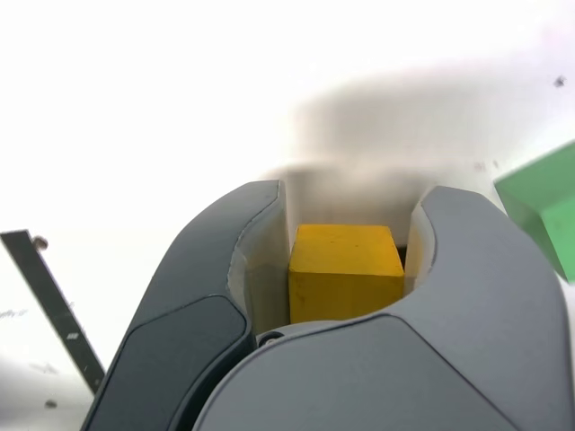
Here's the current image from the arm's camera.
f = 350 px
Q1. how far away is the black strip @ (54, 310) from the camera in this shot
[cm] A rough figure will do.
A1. The camera is 23 cm from the black strip @ (54, 310).

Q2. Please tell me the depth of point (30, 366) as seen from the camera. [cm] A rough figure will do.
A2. Roughly 25 cm from the viewpoint.

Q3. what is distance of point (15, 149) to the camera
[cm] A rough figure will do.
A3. Roughly 18 cm from the viewpoint.

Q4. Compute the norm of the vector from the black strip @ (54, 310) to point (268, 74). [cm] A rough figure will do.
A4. I get 20 cm.

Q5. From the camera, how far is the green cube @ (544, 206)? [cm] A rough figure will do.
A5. The camera is 14 cm from the green cube @ (544, 206).

